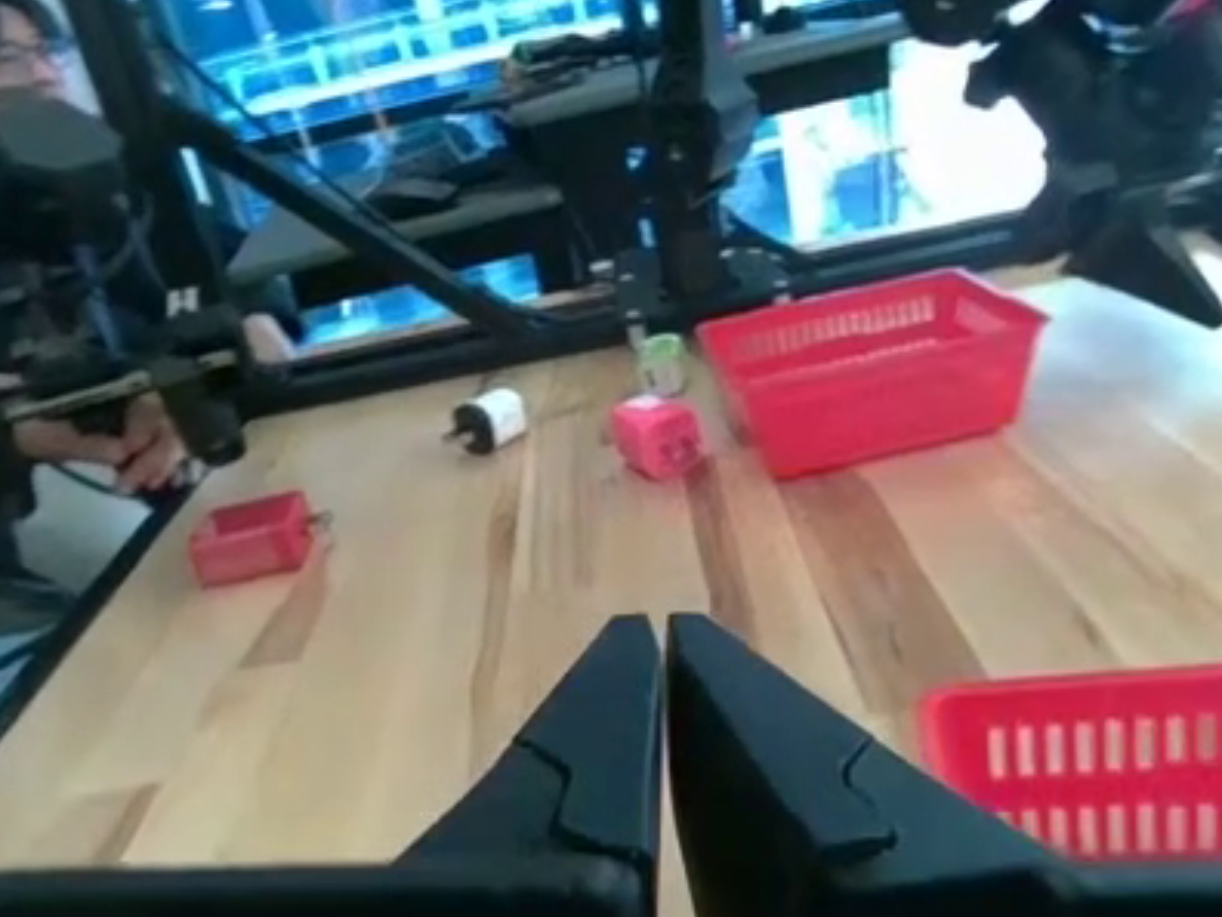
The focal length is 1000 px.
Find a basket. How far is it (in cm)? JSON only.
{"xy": [874, 372], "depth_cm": 47.4}
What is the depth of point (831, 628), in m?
0.385
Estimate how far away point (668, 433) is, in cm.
52.3
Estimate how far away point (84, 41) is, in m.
0.642
